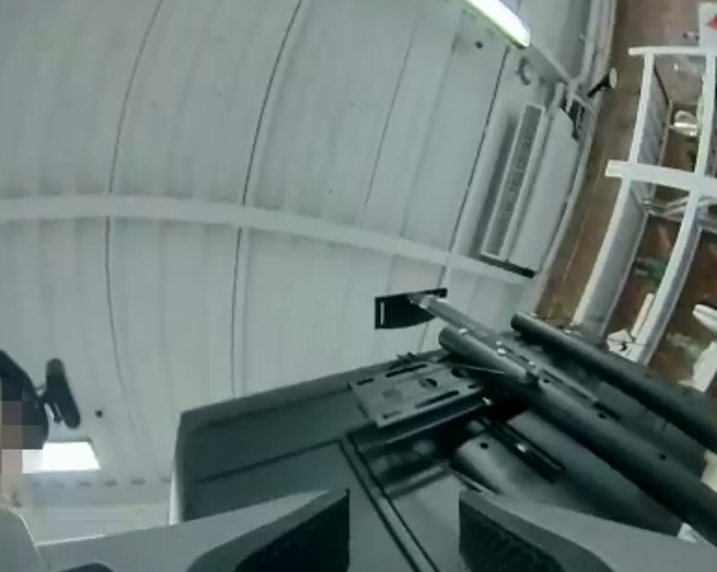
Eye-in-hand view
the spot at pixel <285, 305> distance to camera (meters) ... 1.78
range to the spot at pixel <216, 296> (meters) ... 1.60
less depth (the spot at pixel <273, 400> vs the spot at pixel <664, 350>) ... spot at pixel <273, 400>
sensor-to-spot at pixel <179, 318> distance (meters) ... 1.54
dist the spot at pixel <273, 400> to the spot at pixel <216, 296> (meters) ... 1.25
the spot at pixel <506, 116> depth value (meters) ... 2.00
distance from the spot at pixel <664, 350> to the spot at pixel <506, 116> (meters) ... 2.13
